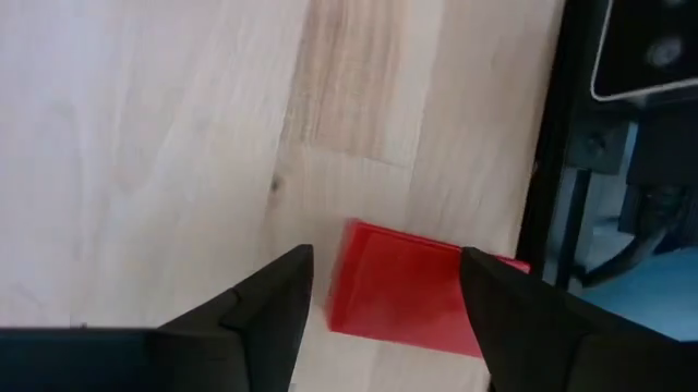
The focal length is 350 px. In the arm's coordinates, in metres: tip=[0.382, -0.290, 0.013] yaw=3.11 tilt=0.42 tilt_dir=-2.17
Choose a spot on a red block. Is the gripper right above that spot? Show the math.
Red block: at (420, 293)
Where the gripper would land: (384, 260)
Offset right in the image ≈ 0.009 m
Offset up in the image ≈ -0.009 m
Image right, in the arm's axes = (cos(yaw), sin(yaw)) = (cos(3.11), sin(3.11)) = (-1.000, 0.032)
Image up, in the arm's axes = (-sin(yaw), cos(yaw)) = (-0.032, -1.000)
Move = offset right · image right + offset up · image up = 0.009 · (-1.000, 0.032) + (-0.009) · (-0.032, -1.000) = (-0.009, 0.009) m
New position = tip + move = (0.382, -0.290) + (-0.009, 0.009) = (0.373, -0.281) m
Length of the move = √((-0.009)² + 0.009²) = 0.013 m
Lined up (within 0.02 m)? 0.013 < 0.02, so yes
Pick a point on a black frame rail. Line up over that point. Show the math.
Black frame rail: at (551, 163)
Where the gripper would land: (384, 260)
Offset right in the image ≈ 0.069 m
Offset up in the image ≈ 0.033 m
Image right, in the arm's axes = (cos(yaw), sin(yaw)) = (cos(3.11), sin(3.11)) = (-1.000, 0.032)
Image up, in the arm's axes = (-sin(yaw), cos(yaw)) = (-0.032, -1.000)
Move = offset right · image right + offset up · image up = 0.069 · (-1.000, 0.032) + 0.033 · (-0.032, -1.000) = (-0.070, -0.031) m
New position = tip + move = (0.382, -0.290) + (-0.070, -0.031) = (0.312, -0.321) m
Length of the move = √((-0.070)² + (-0.031)²) = 0.077 m
Lined up before moving (within 0.02 m)? 0.077 ≥ 0.02, so no
